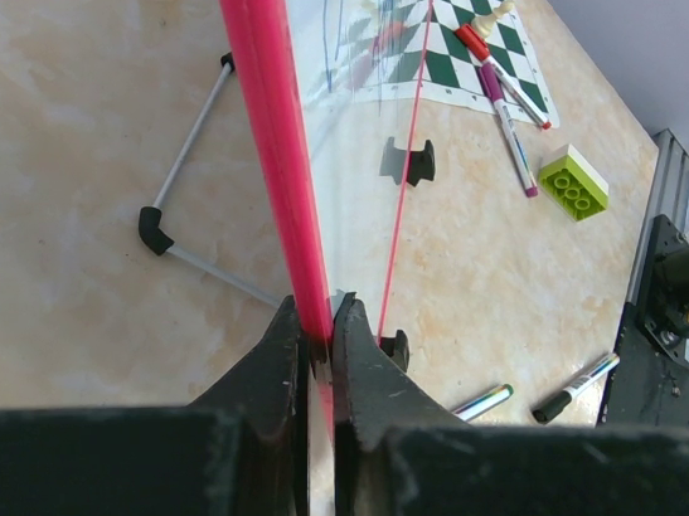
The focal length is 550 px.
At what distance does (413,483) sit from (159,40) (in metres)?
0.340

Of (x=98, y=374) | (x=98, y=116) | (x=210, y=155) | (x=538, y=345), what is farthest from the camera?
(x=538, y=345)

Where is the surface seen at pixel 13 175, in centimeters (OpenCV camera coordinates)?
(-15.6, -3.9, 24.6)

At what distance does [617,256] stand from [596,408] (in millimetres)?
190

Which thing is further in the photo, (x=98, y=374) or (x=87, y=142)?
(x=87, y=142)

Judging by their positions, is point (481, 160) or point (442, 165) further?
point (481, 160)

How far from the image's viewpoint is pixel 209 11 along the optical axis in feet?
1.163

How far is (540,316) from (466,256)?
0.298 feet

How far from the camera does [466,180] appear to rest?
46.3 cm

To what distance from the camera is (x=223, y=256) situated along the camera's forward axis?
0.981 feet

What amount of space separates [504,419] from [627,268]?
0.944 ft

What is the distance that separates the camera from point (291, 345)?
111 millimetres

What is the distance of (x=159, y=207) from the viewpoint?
28.6cm

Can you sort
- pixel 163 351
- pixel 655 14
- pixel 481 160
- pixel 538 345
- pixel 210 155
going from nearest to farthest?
pixel 163 351 < pixel 210 155 < pixel 538 345 < pixel 481 160 < pixel 655 14

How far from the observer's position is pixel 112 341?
249 millimetres

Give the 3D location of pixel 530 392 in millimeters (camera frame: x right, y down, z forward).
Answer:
(140, 101, 419)

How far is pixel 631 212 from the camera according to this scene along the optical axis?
641 millimetres

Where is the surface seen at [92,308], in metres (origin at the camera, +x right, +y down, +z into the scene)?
(-0.117, 0.024, 0.248)

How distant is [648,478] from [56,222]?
0.873 ft

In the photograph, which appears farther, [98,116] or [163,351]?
[98,116]

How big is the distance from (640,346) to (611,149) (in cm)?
25.9

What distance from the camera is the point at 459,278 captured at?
1.355 ft

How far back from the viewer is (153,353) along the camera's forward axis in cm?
25.8
